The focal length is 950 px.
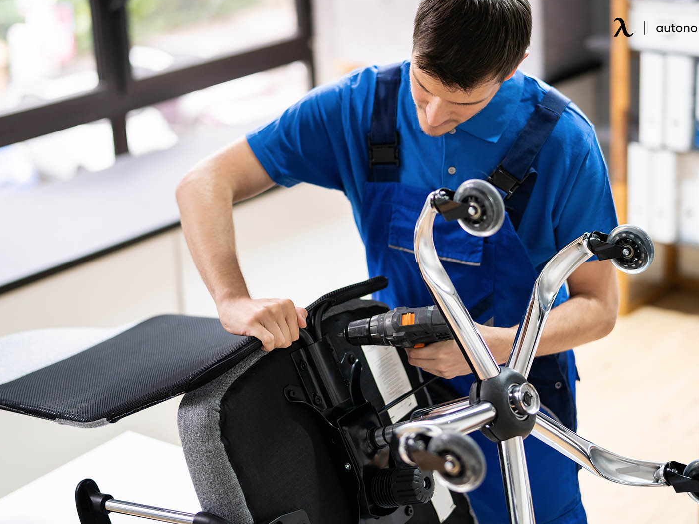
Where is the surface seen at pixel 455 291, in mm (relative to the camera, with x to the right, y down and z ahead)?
(108, 30, 975)

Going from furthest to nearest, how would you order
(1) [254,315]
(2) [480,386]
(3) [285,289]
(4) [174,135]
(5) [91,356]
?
1. (4) [174,135]
2. (3) [285,289]
3. (5) [91,356]
4. (1) [254,315]
5. (2) [480,386]

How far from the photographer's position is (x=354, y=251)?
11.1 ft

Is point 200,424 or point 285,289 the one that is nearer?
point 200,424

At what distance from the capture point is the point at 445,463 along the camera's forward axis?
76 cm

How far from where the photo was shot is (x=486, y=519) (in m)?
1.55

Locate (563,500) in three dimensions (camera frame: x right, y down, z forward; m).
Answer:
(0.34, 0.38, 1.54)

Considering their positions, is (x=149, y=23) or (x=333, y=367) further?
(x=149, y=23)

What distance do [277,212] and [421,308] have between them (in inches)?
80.6

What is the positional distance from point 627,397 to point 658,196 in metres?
0.82

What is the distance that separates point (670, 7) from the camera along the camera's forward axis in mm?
3181

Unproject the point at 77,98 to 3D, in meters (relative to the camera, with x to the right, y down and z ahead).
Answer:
(-0.90, -0.54, 3.10)

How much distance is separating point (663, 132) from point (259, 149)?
2.24m

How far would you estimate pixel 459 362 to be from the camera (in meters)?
1.22

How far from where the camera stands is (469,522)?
1358 mm

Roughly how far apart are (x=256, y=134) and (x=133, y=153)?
197 centimetres

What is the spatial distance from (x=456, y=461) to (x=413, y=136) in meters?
0.81

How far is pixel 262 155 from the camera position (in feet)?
5.17

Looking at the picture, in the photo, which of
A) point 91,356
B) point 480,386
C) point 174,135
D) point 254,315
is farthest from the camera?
point 174,135

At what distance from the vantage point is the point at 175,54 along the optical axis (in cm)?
355

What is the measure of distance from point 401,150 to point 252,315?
441 millimetres

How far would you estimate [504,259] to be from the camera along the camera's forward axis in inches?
56.8

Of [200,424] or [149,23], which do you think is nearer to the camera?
[200,424]
